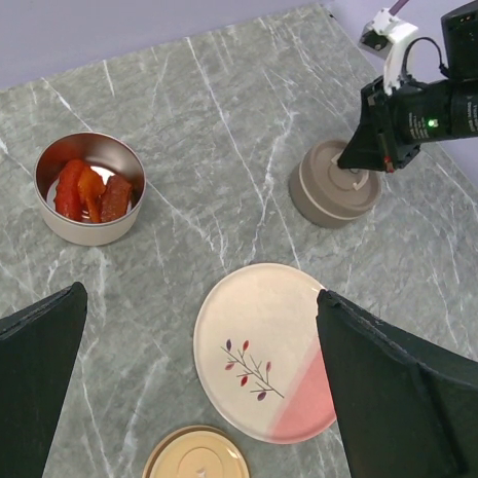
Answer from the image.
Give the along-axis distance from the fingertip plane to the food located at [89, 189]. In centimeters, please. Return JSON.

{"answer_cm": 25.5}

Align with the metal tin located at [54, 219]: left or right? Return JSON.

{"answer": "left"}

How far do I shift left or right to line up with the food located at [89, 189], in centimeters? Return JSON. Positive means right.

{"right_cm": -13.9}

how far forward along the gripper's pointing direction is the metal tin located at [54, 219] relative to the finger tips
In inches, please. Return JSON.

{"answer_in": 8.1}

